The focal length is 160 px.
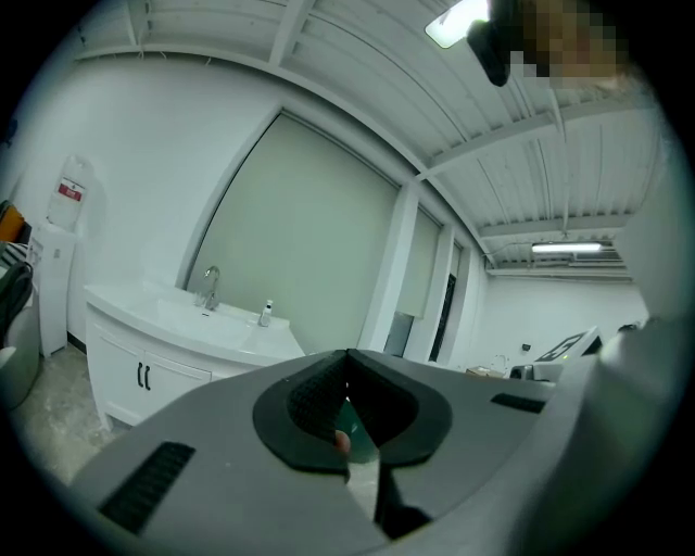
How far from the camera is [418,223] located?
77.29 inches

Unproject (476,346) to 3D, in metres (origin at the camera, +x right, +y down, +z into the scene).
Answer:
(2.762, 1.528, 2.713)

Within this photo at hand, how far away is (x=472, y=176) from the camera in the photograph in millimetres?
1485

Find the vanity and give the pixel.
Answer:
[142, 369]

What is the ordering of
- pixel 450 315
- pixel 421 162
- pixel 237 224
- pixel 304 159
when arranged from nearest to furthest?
pixel 237 224 → pixel 304 159 → pixel 421 162 → pixel 450 315

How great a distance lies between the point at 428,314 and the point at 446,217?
4.518 feet

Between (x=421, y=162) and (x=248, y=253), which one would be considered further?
(x=421, y=162)

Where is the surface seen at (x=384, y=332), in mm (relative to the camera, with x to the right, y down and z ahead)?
(388, 562, 1488)

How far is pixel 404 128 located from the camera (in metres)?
1.28

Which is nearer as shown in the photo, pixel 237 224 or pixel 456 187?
pixel 237 224

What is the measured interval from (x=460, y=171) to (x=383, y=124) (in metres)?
1.06

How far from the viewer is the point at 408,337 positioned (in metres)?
2.08

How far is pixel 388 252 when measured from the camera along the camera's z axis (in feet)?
5.31

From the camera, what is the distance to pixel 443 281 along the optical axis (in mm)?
1958

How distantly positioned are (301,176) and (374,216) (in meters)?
0.79

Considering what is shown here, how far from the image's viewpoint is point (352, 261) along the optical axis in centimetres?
147.2

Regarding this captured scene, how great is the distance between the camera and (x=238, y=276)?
1031 millimetres

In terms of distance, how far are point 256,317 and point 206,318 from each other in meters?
0.32
